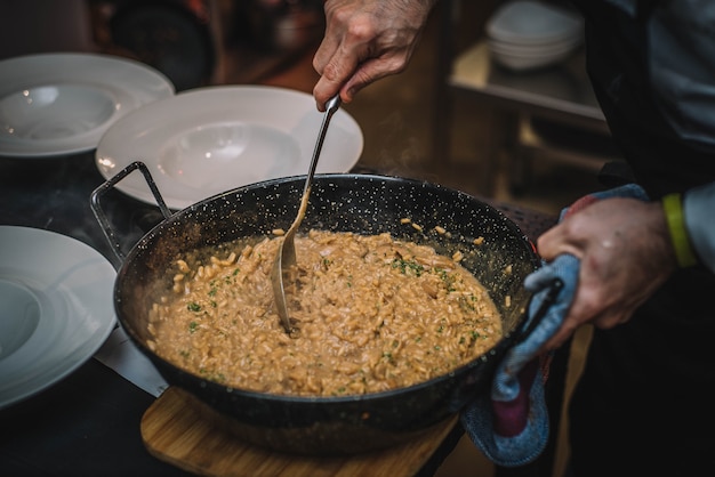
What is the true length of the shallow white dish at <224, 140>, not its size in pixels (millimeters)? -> The actual length of the shallow white dish at <224, 140> is close to 304 millimeters.
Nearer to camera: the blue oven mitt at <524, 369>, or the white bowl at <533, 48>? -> The blue oven mitt at <524, 369> and the white bowl at <533, 48> differ in depth, and the closer of them is the blue oven mitt.
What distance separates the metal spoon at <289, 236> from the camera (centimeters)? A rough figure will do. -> The metal spoon at <289, 236> is at a depth of 98 centimeters.
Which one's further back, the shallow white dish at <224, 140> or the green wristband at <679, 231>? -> Depth comparison of the shallow white dish at <224, 140> and the green wristband at <679, 231>: the farther is the shallow white dish.
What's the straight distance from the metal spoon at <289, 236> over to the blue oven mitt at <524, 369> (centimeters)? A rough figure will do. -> The segment joining the metal spoon at <289, 236> and the blue oven mitt at <524, 369> has a length of 25 centimeters.
